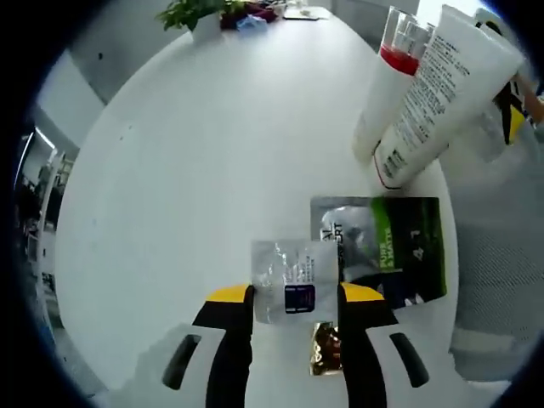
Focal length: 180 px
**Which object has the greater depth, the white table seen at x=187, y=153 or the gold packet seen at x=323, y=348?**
the white table

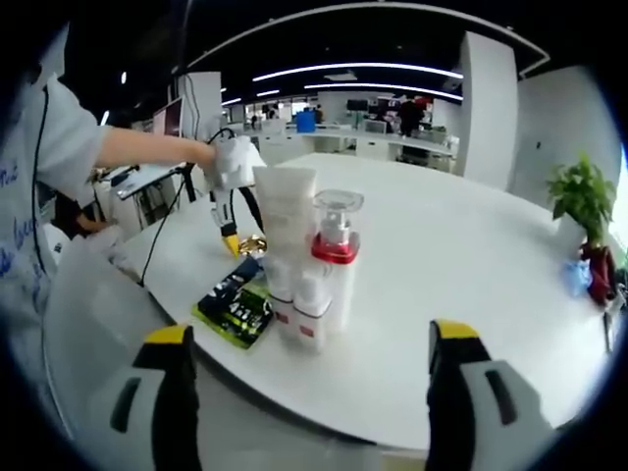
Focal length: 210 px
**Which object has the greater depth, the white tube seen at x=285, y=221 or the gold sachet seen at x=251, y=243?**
the gold sachet

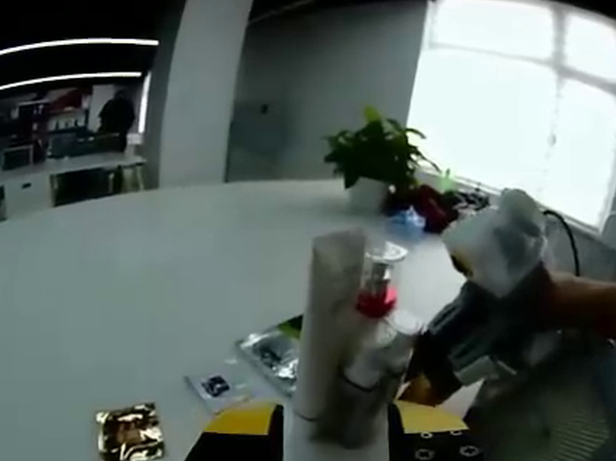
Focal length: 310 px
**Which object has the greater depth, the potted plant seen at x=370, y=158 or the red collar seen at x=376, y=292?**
the potted plant

